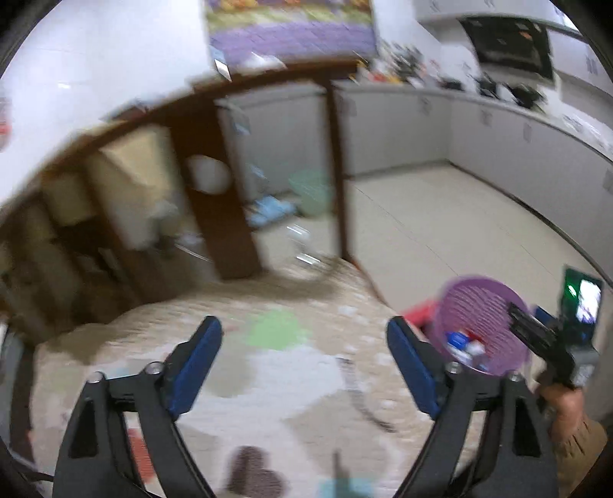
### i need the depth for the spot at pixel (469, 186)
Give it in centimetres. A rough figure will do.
153 centimetres.

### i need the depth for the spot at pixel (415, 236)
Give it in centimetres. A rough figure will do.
114 centimetres.

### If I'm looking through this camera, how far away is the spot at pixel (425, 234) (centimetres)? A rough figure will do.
115 centimetres.

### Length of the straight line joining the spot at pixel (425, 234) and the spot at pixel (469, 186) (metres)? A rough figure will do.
0.92 metres.

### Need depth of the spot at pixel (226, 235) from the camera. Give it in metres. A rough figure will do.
0.35 metres.

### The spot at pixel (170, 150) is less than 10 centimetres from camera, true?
No.

